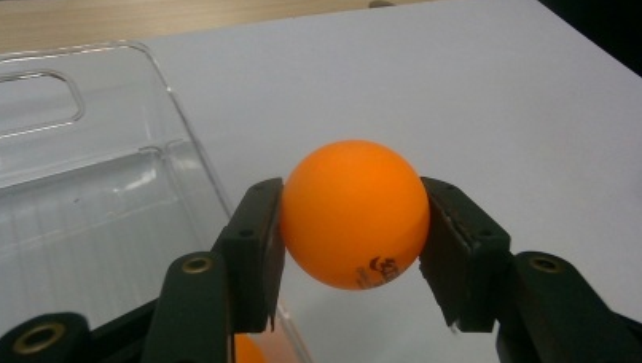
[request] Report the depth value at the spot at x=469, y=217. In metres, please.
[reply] 0.073 m
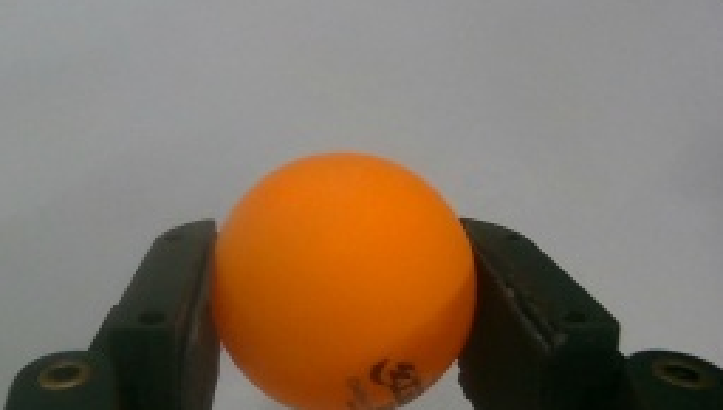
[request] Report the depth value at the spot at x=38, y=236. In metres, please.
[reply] 0.182 m
